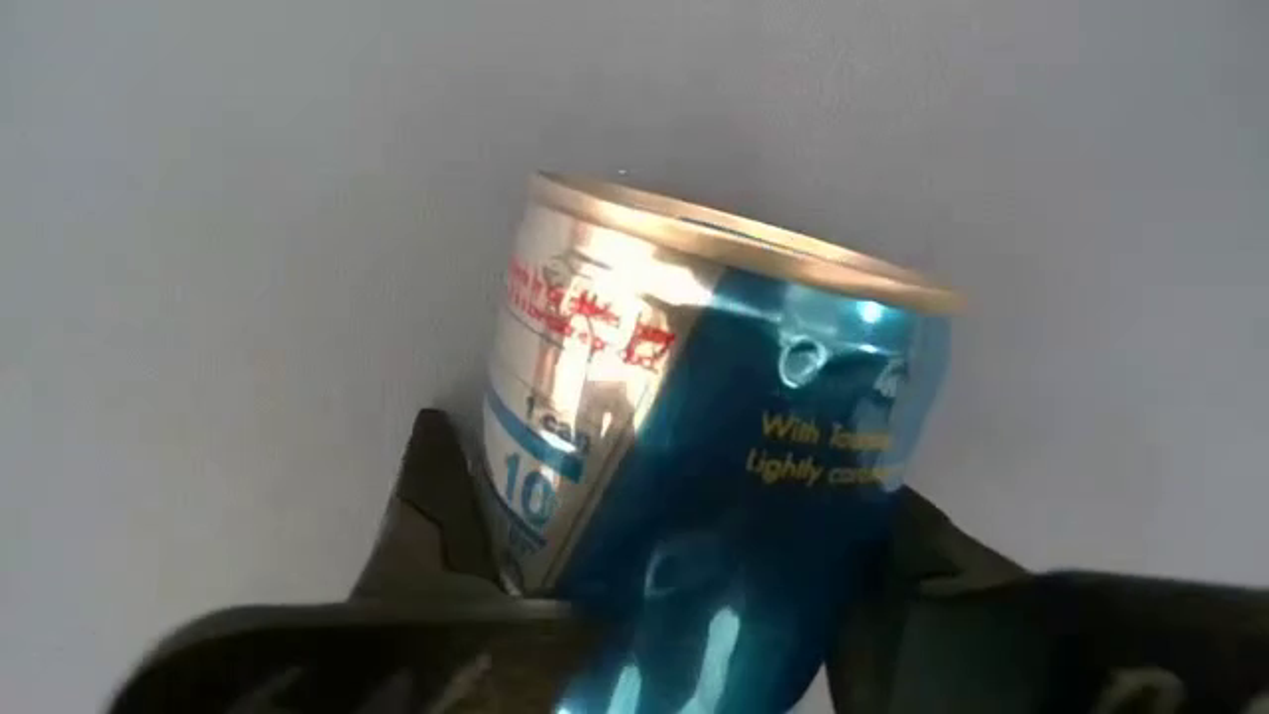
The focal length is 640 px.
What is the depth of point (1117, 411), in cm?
11.0
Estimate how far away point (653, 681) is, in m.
0.080
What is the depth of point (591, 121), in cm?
10.4
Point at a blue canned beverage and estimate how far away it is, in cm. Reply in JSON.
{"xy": [720, 350], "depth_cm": 7.4}
